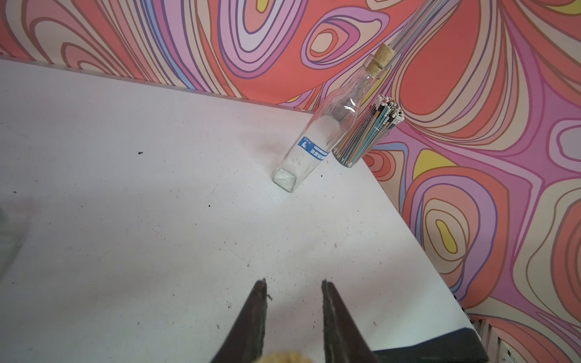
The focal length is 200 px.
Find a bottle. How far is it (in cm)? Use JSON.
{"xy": [331, 121], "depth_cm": 30.2}
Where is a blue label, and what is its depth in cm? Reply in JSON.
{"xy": [317, 153], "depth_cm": 33.6}
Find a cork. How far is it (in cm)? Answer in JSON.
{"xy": [384, 54], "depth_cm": 25.3}
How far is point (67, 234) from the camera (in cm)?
21.4
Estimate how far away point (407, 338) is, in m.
0.369
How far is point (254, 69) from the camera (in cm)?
50.4
